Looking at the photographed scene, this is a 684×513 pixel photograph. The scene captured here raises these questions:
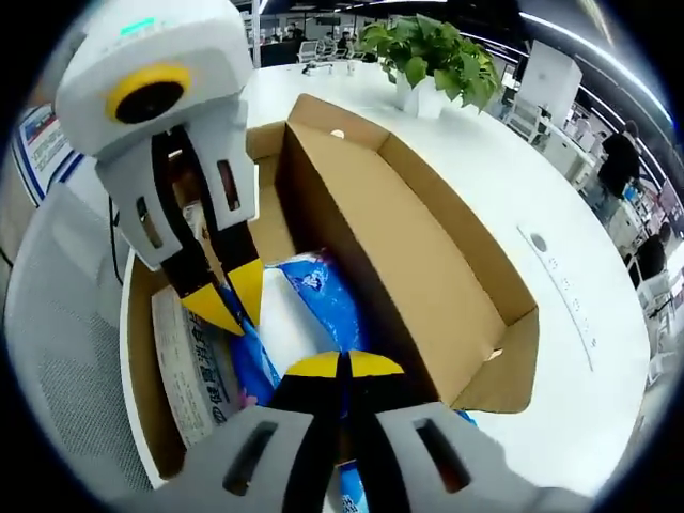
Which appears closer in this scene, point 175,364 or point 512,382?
point 512,382

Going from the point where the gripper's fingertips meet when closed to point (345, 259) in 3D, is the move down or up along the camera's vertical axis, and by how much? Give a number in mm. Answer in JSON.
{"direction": "up", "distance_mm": 51}

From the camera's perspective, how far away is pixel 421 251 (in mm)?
165

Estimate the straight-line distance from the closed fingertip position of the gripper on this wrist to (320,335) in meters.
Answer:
0.028

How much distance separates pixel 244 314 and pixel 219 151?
9.6cm

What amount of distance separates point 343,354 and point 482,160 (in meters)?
0.485

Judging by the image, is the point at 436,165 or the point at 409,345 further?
the point at 436,165

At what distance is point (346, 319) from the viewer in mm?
136

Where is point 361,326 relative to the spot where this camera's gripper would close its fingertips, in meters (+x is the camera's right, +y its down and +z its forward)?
(0.001, -0.009, 0.007)

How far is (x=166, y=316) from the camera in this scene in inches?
4.43

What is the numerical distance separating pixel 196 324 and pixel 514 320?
0.900 ft

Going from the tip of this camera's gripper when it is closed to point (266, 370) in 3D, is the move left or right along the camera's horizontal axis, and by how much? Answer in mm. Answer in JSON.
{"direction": "left", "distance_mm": 59}

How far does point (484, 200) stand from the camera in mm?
308

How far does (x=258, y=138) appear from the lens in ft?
0.725

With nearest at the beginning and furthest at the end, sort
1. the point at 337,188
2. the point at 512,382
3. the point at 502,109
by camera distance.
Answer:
the point at 512,382
the point at 337,188
the point at 502,109

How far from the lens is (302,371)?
8.4 centimetres

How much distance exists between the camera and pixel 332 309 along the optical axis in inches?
5.49

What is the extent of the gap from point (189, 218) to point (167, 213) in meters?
0.150

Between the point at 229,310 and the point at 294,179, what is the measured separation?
0.522 feet

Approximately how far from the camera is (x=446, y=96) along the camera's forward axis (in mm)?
450

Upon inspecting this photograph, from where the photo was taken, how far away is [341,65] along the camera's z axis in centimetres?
104.8

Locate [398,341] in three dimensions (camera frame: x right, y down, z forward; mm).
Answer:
(28, 46, 107)

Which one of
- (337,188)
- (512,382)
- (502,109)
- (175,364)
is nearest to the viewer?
(512,382)

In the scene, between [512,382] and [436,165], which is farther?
[436,165]

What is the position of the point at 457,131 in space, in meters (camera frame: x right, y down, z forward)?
(0.305, -0.320, 0.477)

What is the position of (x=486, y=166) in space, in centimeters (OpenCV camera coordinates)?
(30.7, -18.5, 38.3)

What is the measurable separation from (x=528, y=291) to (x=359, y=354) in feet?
0.584
